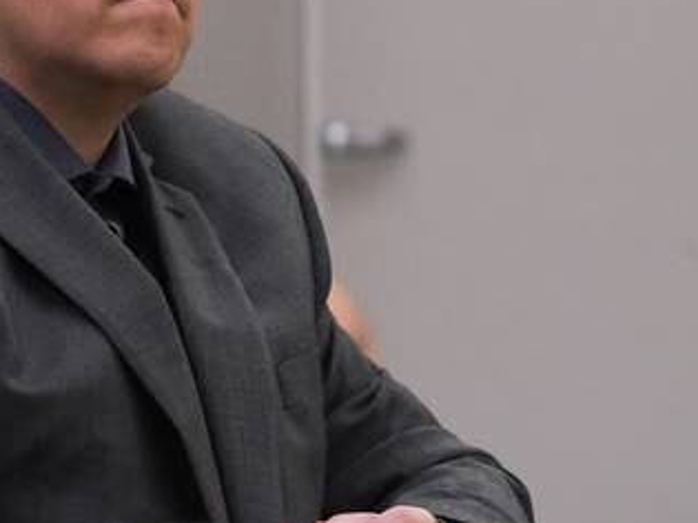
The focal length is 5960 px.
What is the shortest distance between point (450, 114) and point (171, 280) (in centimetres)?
457

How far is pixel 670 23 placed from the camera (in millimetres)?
9309

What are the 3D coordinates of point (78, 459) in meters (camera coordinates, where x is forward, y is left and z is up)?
(4.35, 0.20, -0.14)

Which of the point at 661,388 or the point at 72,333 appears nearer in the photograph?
the point at 72,333

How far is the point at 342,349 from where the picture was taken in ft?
16.9

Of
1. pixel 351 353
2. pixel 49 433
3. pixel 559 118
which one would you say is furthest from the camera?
pixel 559 118

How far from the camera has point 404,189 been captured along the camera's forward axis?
9.20m

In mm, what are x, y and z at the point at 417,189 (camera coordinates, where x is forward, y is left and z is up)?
(9204, -106, 111)

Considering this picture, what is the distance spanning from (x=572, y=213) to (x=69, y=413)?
195 inches

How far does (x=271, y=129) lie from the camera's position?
29.2 feet

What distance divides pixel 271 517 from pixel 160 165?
0.59 meters

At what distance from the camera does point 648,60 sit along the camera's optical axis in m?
9.30

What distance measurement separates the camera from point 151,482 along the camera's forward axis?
445 centimetres

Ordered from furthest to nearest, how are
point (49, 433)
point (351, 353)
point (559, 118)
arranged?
1. point (559, 118)
2. point (351, 353)
3. point (49, 433)

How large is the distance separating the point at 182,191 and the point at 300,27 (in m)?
3.95

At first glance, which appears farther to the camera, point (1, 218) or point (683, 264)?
point (683, 264)

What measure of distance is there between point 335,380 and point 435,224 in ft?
13.5

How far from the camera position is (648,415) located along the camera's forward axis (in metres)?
9.27

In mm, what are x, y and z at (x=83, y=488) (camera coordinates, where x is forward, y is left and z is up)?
(4358, 194, -166)

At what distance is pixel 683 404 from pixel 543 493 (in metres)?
0.26

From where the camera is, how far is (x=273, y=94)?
8.92 m

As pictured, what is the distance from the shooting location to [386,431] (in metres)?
5.13
